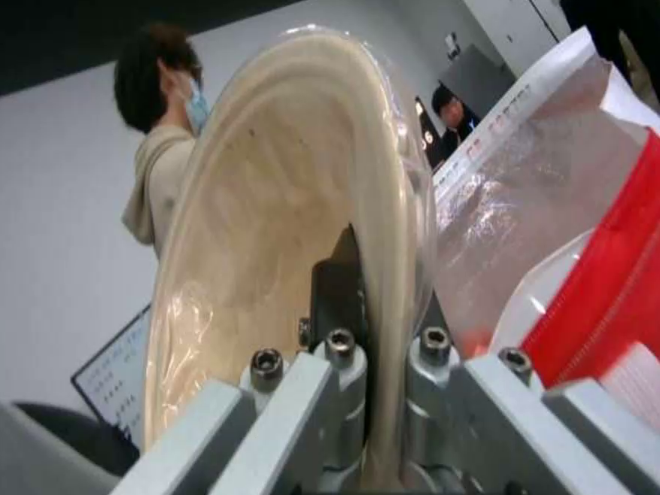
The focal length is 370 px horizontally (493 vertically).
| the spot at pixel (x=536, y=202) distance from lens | 17.6 inches. |
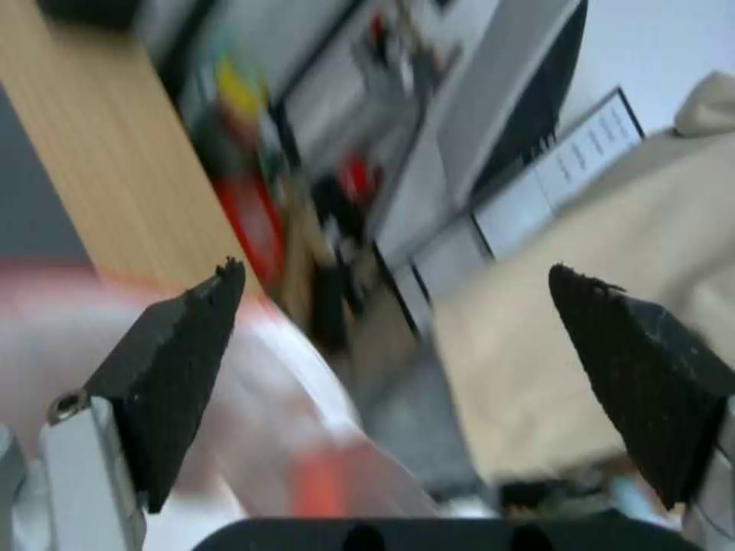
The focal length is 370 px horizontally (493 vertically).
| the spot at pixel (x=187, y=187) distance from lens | 24.8 inches. |
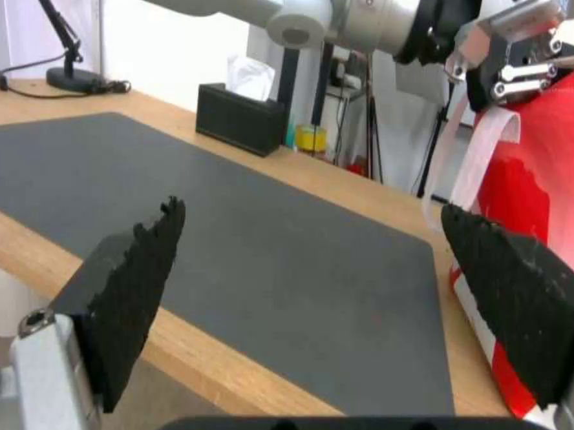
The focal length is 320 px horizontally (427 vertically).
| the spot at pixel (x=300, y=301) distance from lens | 15.5 inches. |
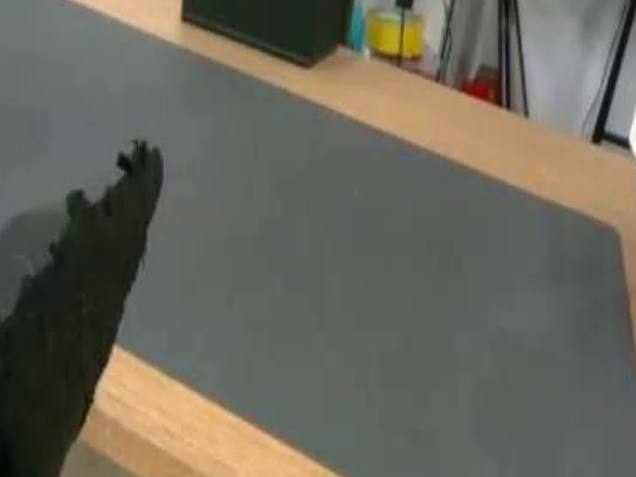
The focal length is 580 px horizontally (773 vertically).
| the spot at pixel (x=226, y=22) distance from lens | 31.1 inches. |
